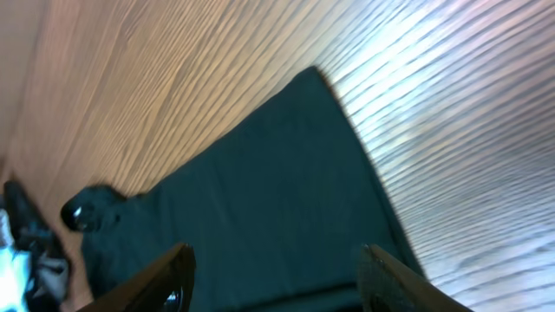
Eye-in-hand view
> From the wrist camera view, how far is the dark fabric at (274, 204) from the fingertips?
0.185 metres, roughly.
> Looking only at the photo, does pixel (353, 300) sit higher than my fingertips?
No.
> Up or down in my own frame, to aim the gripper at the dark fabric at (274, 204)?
The gripper should go down.
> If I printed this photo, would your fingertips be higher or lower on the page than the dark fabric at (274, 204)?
In the photo, the fingertips appear lower than the dark fabric at (274, 204).
